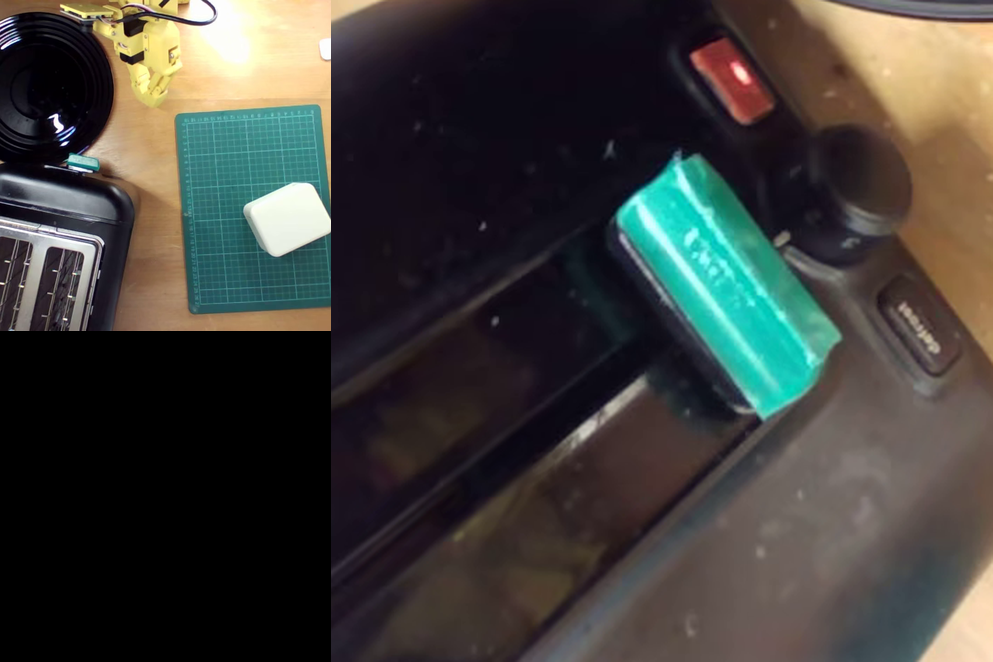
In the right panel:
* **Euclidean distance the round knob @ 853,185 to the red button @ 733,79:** 47 millimetres.
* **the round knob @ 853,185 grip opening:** 35 millimetres.
